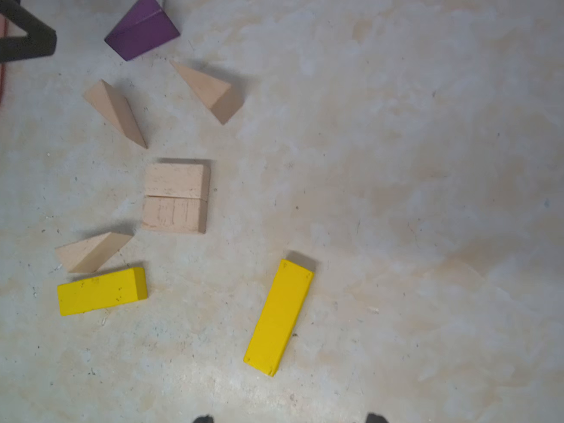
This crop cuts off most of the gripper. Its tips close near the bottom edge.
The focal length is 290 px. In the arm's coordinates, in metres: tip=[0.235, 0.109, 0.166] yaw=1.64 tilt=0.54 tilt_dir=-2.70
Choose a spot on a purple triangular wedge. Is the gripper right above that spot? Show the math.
Purple triangular wedge: at (143, 27)
Spot straight below the gripper: (331, 322)
Error right in the image ≈ -0.173 m
Error up in the image ≈ 0.249 m
Image right, in the arm's axes = (cos(yaw), sin(yaw)) = (cos(1.64), sin(1.64)) = (-0.069, 0.998)
Image up, in the arm's axes = (-sin(yaw), cos(yaw)) = (-0.998, -0.069)
Move = error right * image right + error up * image up = -0.173 * (-0.069, 0.998) + 0.249 * (-0.998, -0.069) = (-0.237, -0.190) m
New position = tip + move = (0.235, 0.109) + (-0.237, -0.190) = (-0.002, -0.081) m
Distance to move = sqrt((-0.237)^2 + (-0.190)^2) = 0.304 m
Lined up (within 0.02 m)? 0.304 >= 0.02, so no
